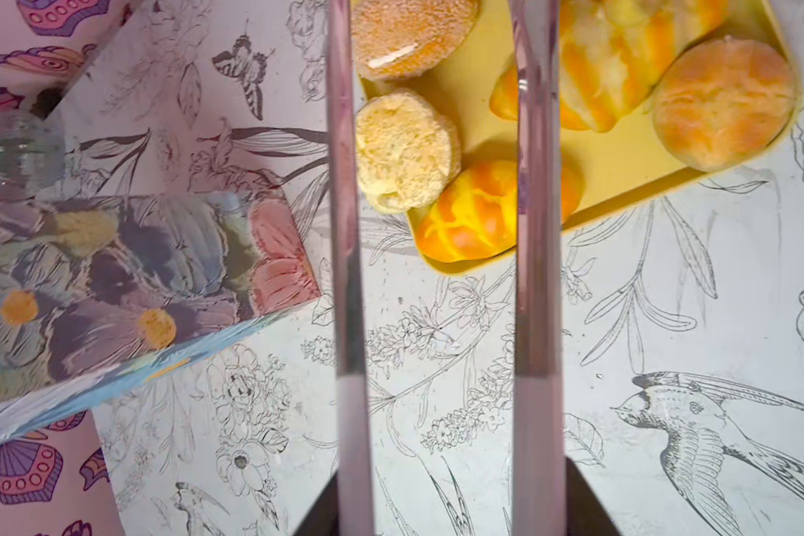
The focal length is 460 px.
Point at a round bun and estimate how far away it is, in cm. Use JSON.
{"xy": [723, 96], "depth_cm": 23.9}
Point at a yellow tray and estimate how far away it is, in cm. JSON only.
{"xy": [624, 163], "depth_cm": 30.0}
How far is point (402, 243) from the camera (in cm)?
39.5
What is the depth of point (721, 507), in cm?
29.4
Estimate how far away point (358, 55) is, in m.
0.34
